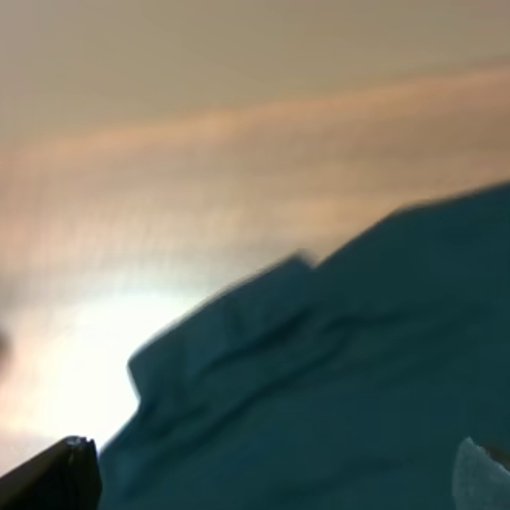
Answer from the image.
The lateral offset of the garment near (444,338) from the gripper fingertips is 12.6cm to the right.
The range from the camera to the garment near (444,338) is 38.1cm.
